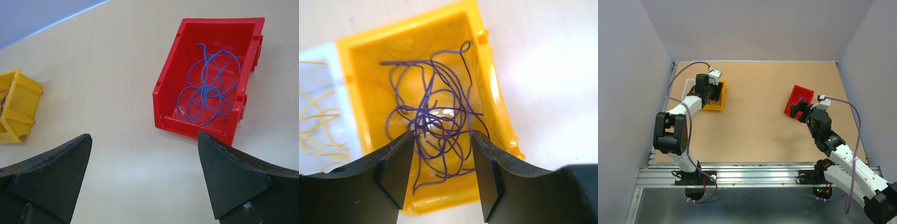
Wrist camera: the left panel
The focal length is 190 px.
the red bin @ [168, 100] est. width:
118 mm
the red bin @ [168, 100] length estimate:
181 mm
